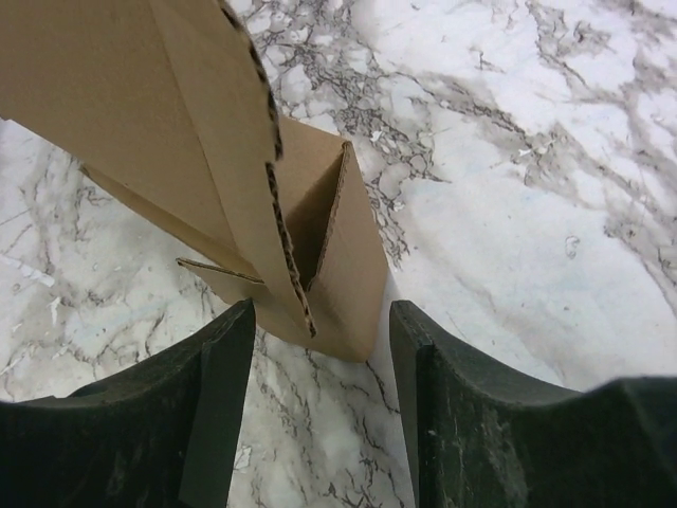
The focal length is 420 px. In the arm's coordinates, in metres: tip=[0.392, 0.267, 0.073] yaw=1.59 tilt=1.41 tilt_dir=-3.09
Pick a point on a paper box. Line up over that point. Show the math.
Paper box: at (273, 205)
Going straight down, the gripper lands at: (321, 307)
Error right in the picture ≈ 0.006 m (measured in the arm's xy plane; from this camera angle, the point appears left of the landing spot)
Error up in the picture ≈ -0.006 m (measured in the arm's xy plane; from this camera angle, the point appears above the landing spot)
Picture right, in the arm's axes = (cos(yaw), sin(yaw)) = (cos(1.59), sin(1.59)) = (-0.019, 1.000)
Picture up, in the arm's axes = (-sin(yaw), cos(yaw)) = (-1.000, -0.019)
Move = error right × picture right + error up × picture up = 0.006 × (-0.019, 1.000) + (-0.006) × (-1.000, -0.019) = (0.006, 0.006) m
Target = tip + move = (0.392, 0.267) + (0.006, 0.006) = (0.398, 0.273) m
Distance to move = √(0.006² + 0.006²) = 0.008 m
Lined up to begin with (within 0.02 m)? 0.008 < 0.02, so yes
